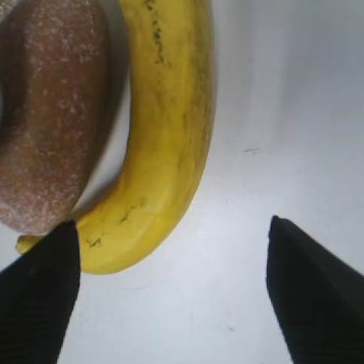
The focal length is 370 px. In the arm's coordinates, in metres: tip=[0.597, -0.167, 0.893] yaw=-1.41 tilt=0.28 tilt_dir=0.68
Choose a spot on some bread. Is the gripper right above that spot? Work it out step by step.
Bread: pixel (45, 122)
Where the gripper would land: (188, 195)
Gap right in the image ≈ -0.062 m
Gap up in the image ≈ 0.037 m
Image right, in the arm's axes = (cos(yaw), sin(yaw)) = (cos(-1.41), sin(-1.41)) = (0.160, -0.987)
Image up, in the arm's axes = (-sin(yaw), cos(yaw)) = (0.987, 0.160)
Move = gap right × image right + gap up × image up = -0.062 × (0.160, -0.987) + 0.037 × (0.987, 0.160) = (0.027, 0.067) m
New position = tip + move = (0.597, -0.167) + (0.027, 0.067) = (0.624, -0.100) m
Distance to move = √(0.027² + 0.067²) = 0.072 m
Lined up (within 0.02 m)? 0.072 ≥ 0.02, so no
